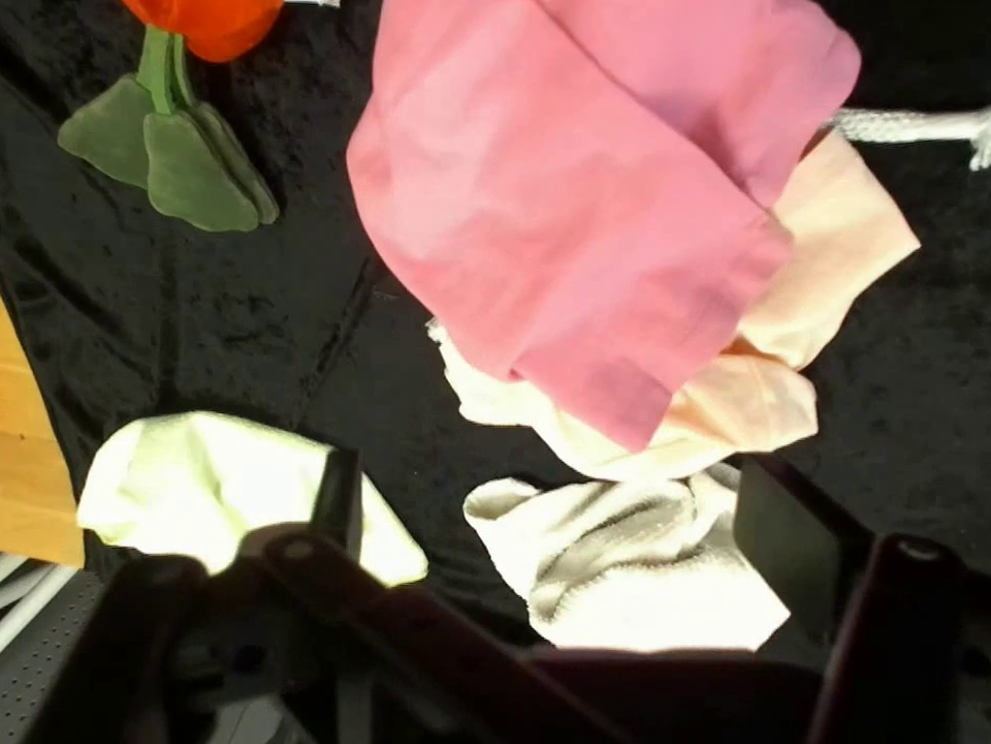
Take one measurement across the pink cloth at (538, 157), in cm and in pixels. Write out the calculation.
Real size ≈ 17.7 cm
Edge pixels: (373, 95), (787, 251)
Size in the image = √((787 - 373)² + (251 - 95)²) = 442 px
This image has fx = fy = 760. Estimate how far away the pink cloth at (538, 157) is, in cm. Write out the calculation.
Depth = focal length × real size / size in the image = 760 × 17.7 / 442 = 30.4 cm
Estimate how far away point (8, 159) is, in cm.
46.5
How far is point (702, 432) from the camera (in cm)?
36.4
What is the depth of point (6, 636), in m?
1.144
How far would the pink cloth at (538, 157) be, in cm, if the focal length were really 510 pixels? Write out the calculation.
Depth = focal length × real size / size in the image = 510 × 17.7 / 442 = 20.4 cm
